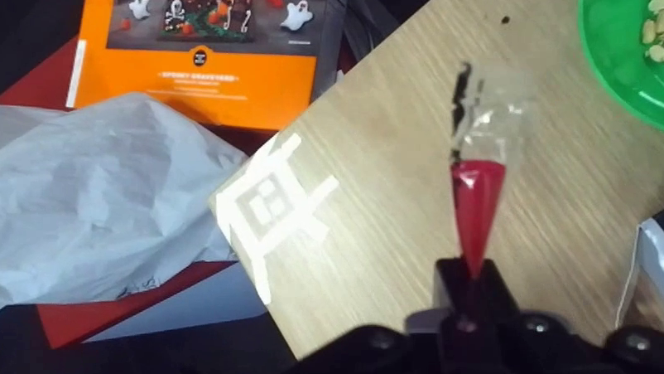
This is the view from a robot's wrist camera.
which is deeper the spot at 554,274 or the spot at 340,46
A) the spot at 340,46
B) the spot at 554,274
A) the spot at 340,46
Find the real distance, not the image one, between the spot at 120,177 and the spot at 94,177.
2.3 centimetres
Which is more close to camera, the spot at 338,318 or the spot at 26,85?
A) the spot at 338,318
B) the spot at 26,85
A) the spot at 338,318
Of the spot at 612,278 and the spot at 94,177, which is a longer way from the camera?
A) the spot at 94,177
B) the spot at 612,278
A) the spot at 94,177
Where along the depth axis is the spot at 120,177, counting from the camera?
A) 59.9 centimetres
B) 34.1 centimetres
A) 59.9 centimetres
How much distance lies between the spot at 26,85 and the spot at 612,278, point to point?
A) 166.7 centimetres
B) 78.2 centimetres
B) 78.2 centimetres
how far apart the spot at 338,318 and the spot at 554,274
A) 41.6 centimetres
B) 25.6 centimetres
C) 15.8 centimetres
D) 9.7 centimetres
C) 15.8 centimetres
